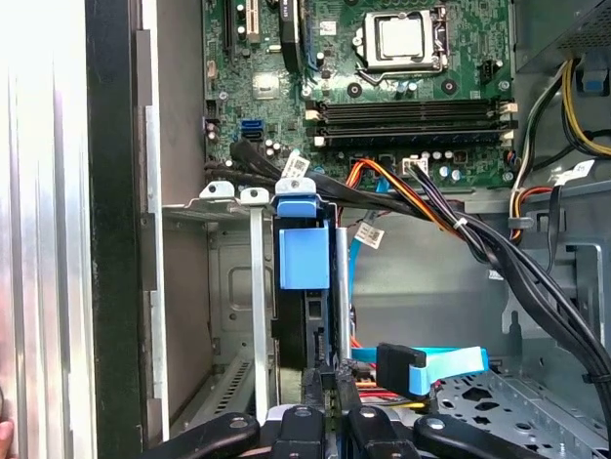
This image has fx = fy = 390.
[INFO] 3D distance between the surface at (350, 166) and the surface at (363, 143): 2.2 centimetres
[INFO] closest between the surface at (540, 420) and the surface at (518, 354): the surface at (540, 420)
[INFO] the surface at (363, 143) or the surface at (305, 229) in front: the surface at (305, 229)
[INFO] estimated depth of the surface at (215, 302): 31.9 centimetres
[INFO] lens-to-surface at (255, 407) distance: 22.9 centimetres
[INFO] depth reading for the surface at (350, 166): 28.7 centimetres
